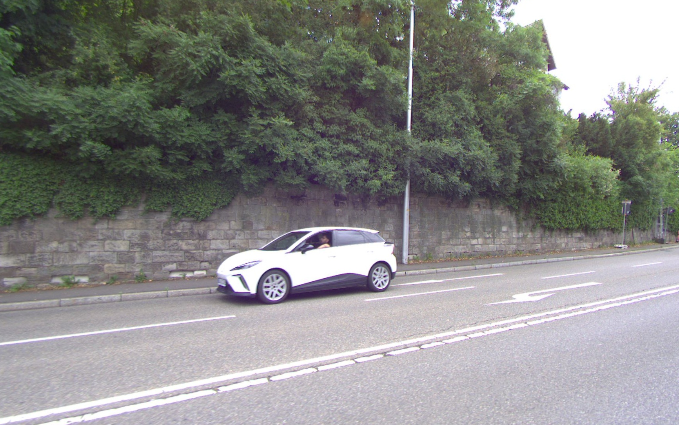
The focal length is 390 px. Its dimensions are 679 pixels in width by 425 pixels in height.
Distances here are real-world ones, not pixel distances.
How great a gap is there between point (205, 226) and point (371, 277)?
488 cm

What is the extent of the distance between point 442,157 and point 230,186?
7.90m

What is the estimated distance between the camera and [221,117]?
1008 cm

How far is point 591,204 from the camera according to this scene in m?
22.9

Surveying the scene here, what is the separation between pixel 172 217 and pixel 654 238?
3604cm

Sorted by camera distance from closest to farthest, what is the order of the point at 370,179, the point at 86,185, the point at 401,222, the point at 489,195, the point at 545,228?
the point at 86,185 → the point at 370,179 → the point at 401,222 → the point at 489,195 → the point at 545,228

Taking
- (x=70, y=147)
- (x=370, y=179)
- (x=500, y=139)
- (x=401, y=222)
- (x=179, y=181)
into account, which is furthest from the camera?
(x=500, y=139)

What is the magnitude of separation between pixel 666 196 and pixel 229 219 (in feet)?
126

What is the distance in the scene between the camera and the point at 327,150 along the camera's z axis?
38.5ft

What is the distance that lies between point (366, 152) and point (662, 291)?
8037mm

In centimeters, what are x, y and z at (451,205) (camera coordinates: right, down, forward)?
(465, -30, 1628)

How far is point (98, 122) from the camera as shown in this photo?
8.71 metres

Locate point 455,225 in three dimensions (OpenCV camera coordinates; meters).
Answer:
(4.85, 0.50, 16.35)

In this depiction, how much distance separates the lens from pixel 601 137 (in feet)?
83.0

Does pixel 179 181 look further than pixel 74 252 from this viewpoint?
Yes

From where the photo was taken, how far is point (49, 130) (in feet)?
28.4

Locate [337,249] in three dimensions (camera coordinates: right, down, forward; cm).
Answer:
(-5, 79, 851)

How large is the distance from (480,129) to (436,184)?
3928 mm

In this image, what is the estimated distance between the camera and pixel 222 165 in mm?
10641

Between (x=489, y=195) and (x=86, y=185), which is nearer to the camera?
(x=86, y=185)

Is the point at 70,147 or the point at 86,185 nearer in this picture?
the point at 70,147

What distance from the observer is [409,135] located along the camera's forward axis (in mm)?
13724

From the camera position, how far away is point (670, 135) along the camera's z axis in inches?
1418
